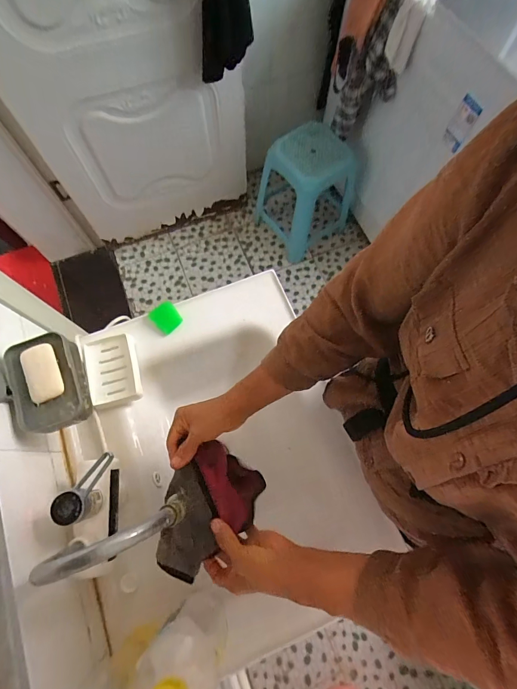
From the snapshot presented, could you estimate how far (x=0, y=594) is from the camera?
0.668ft

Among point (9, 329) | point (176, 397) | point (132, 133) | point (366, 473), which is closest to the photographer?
point (366, 473)

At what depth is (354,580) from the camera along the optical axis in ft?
1.243

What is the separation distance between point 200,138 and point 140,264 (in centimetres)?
59.8

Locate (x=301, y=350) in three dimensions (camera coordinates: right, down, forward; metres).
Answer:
(0.057, 0.008, 0.452)

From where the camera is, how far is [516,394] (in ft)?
0.582

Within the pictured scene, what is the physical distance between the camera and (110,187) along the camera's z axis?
1.365 m

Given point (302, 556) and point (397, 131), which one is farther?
point (397, 131)

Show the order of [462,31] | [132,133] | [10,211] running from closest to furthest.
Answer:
1. [462,31]
2. [132,133]
3. [10,211]

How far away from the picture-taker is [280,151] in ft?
4.116

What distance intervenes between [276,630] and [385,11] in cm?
149.5

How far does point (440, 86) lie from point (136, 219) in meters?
1.252

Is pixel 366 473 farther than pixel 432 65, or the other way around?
pixel 432 65

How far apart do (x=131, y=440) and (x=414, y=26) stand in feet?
4.216

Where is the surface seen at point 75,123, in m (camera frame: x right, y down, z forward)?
(-0.612, -0.738, 1.140)

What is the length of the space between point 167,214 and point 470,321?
1555mm

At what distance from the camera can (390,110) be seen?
114.8cm

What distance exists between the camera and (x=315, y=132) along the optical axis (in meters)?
1.327

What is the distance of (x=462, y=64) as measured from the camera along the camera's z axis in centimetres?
107.4

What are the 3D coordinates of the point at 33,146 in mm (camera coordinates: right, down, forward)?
(-778, -683, 1176)

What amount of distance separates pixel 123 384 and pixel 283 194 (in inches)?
56.13

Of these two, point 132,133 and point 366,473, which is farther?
point 132,133

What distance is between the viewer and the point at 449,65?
1.067m
